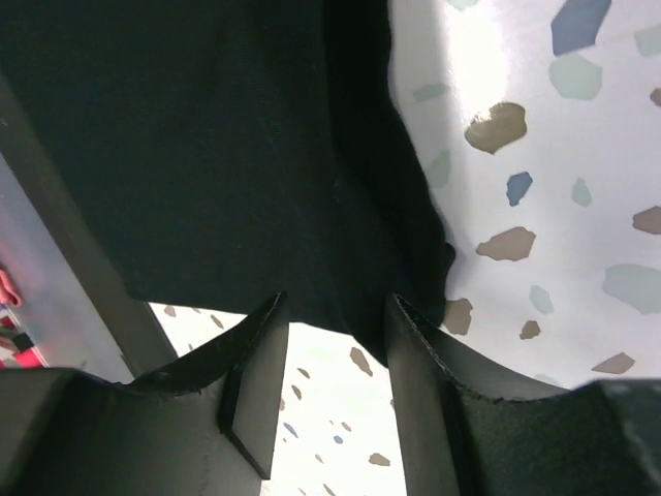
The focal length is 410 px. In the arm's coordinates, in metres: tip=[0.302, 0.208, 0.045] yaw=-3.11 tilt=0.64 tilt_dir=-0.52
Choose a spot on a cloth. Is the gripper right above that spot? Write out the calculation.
Cloth: at (225, 142)
Where the gripper would land: (346, 292)
Error right in the image: about -0.076 m
Error up in the image: about 0.040 m
Image right, in the arm's axes = (cos(yaw), sin(yaw)) = (cos(-3.11), sin(-3.11)) = (-1.000, -0.032)
Image up, in the arm's axes = (-sin(yaw), cos(yaw)) = (0.032, -1.000)
Move = error right * image right + error up * image up = -0.076 * (-1.000, -0.032) + 0.040 * (0.032, -1.000) = (0.077, -0.038) m
Target = tip + move = (0.302, 0.208) + (0.077, -0.038) = (0.379, 0.170) m
Distance to move = sqrt(0.077^2 + (-0.038)^2) = 0.086 m
Lined up (within 0.02 m)? 0.086 >= 0.02, so no
